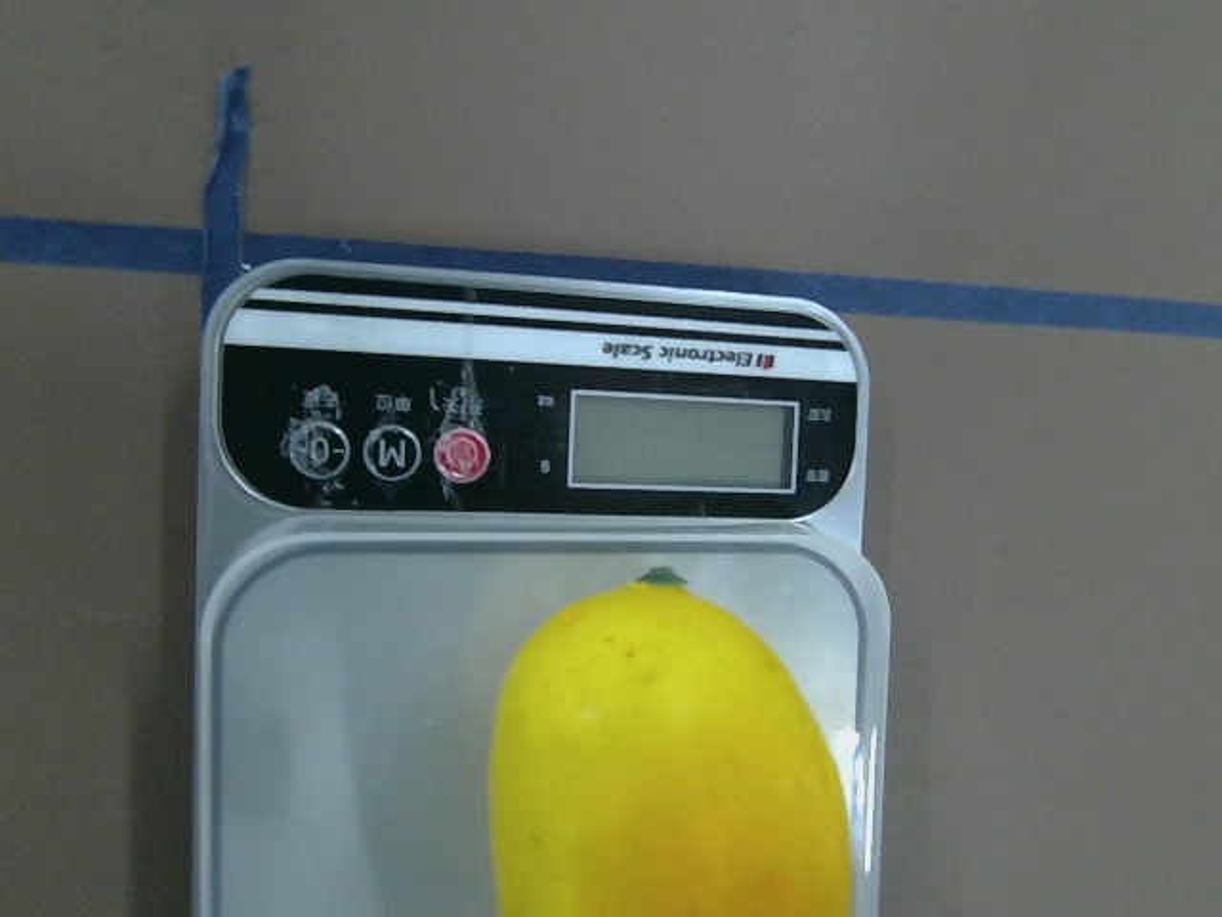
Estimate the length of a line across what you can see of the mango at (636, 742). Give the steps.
True span ≈ 6.4 cm
Edge pixels: (493, 742), (825, 742)
Apparent span = 825 - 493 = 332 px
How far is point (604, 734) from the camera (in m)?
0.155
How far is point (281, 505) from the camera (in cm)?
18.5
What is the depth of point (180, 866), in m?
0.203
